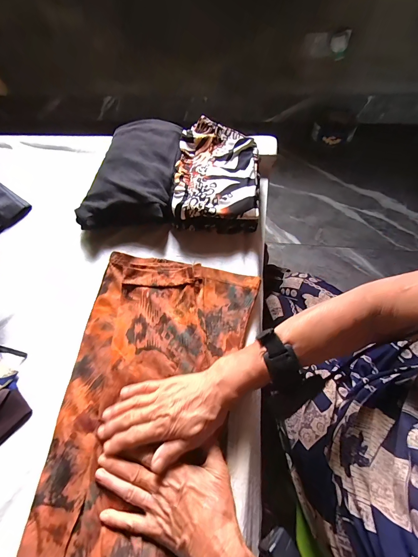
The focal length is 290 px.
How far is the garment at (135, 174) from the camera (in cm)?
58.7
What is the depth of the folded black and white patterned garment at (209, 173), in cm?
57.2
